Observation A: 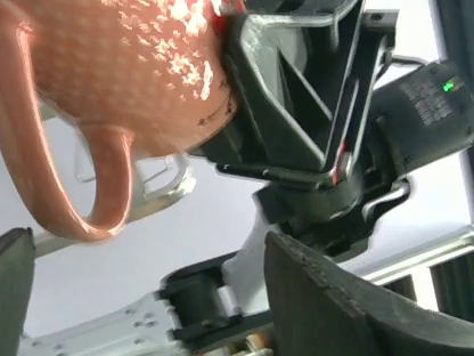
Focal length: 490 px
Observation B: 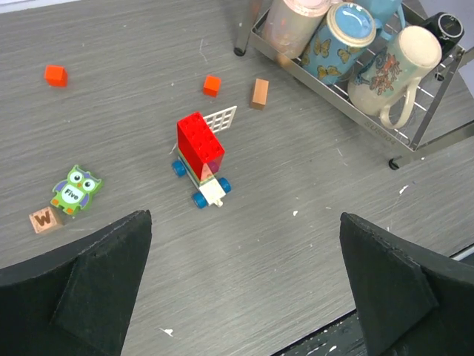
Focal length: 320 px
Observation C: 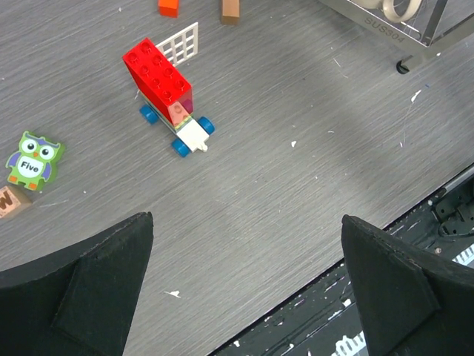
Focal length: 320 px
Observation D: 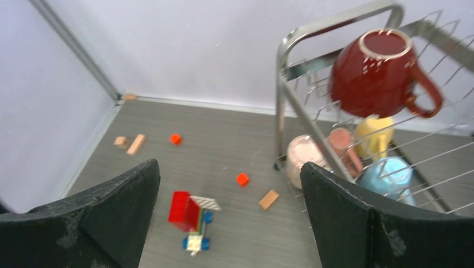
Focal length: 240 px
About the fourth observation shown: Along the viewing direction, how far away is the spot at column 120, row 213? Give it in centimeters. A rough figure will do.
10
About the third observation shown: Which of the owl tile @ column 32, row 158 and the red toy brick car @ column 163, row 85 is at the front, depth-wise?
red toy brick car
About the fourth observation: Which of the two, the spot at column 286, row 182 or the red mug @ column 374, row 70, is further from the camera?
spot at column 286, row 182
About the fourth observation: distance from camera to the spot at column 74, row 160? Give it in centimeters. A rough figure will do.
85
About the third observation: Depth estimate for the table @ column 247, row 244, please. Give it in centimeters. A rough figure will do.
47
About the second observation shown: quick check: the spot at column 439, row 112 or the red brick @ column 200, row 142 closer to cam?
red brick @ column 200, row 142
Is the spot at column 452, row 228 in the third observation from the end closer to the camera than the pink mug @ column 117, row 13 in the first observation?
No
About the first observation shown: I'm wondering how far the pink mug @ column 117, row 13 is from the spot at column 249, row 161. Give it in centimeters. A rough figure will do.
11
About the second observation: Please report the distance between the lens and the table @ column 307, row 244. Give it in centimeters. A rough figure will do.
56
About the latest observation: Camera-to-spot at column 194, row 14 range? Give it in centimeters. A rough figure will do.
59
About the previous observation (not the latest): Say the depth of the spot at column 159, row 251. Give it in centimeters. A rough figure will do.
46
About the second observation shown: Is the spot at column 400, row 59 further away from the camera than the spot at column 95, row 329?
Yes
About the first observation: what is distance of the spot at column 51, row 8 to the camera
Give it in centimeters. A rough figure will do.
11
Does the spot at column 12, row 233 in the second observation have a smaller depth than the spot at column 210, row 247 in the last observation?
Yes
